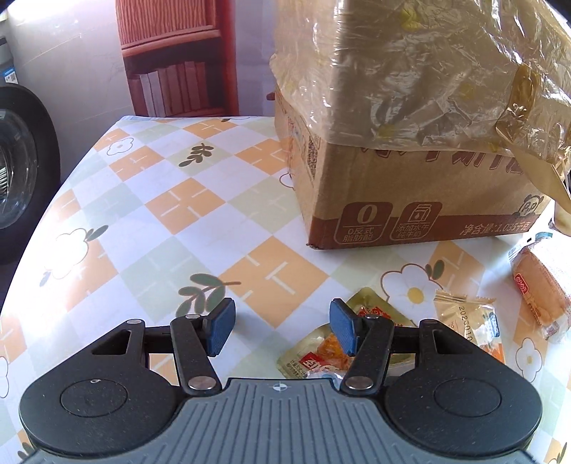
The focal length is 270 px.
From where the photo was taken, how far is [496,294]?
0.176 metres

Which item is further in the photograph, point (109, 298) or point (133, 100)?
point (133, 100)

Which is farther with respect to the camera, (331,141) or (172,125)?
(172,125)

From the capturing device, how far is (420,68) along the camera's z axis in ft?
0.293

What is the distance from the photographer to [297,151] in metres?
0.204

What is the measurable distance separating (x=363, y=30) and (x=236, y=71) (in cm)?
42.6

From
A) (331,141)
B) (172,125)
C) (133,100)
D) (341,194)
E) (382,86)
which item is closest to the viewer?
(382,86)

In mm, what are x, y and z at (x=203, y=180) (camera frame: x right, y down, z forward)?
(-74, -59, 246)

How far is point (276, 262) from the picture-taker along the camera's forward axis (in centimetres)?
19.2

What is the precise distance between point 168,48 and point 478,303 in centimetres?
54.1

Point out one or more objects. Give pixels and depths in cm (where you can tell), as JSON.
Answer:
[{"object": "cardboard box", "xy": [410, 200], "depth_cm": 15.9}, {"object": "bookshelf", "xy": [171, 60], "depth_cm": 36.5}, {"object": "round machine door", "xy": [18, 171]}, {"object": "floral checked tablecloth", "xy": [171, 213], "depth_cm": 21.7}, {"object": "wrapped orange cake", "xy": [542, 285]}, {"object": "pale yellow sachet", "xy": [467, 321], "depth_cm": 13.3}]

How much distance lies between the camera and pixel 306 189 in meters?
0.192

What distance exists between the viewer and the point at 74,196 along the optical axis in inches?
9.16

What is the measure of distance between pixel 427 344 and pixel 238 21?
0.510m

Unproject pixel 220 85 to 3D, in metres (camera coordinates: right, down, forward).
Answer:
(-0.112, -0.292, 0.431)

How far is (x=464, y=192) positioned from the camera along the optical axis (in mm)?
157

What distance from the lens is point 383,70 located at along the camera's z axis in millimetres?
92

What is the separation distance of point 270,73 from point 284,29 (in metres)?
0.313
